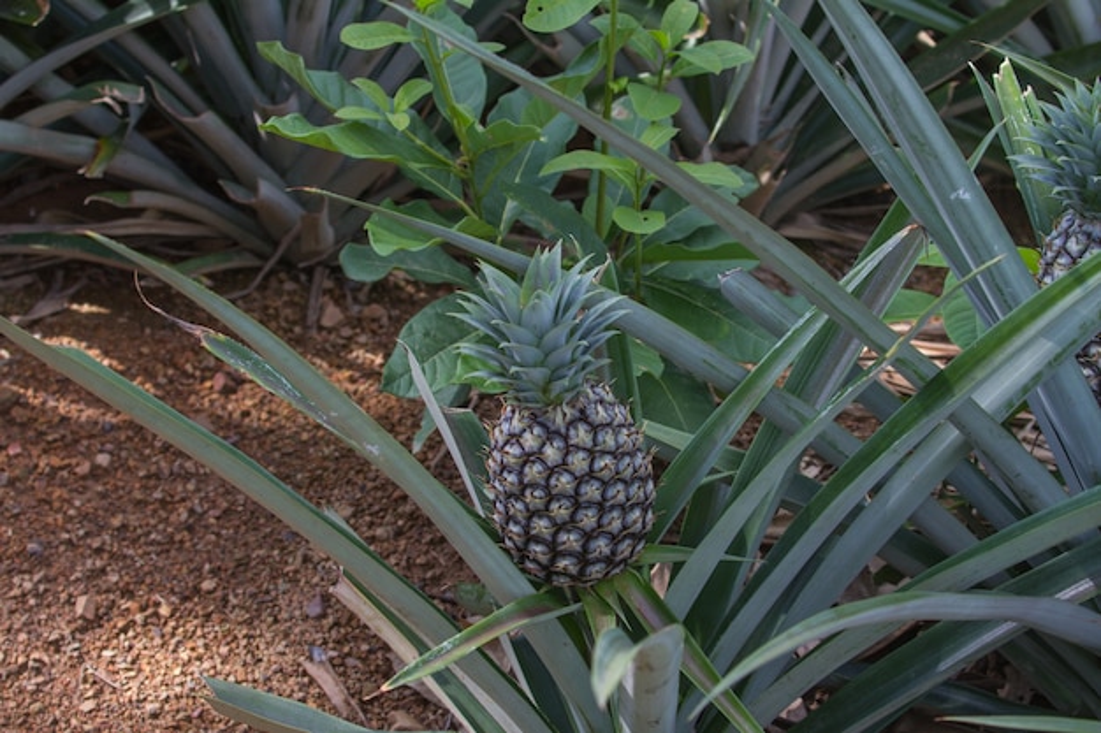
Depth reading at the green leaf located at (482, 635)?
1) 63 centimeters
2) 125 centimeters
2) 125 centimeters
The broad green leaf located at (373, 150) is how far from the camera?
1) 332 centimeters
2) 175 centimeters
2) 175 centimeters
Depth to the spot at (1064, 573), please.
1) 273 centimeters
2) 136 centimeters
2) 136 centimeters
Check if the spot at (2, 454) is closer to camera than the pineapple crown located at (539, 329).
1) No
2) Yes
1) No
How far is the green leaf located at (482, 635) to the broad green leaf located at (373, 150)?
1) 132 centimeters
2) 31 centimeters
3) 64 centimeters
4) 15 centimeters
3) 64 centimeters
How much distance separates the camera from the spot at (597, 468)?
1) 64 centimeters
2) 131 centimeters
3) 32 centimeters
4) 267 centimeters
2) 131 centimeters
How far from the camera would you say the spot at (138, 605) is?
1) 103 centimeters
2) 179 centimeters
2) 179 centimeters
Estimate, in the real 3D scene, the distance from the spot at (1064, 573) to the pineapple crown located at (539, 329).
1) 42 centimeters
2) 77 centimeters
1) 42 centimeters
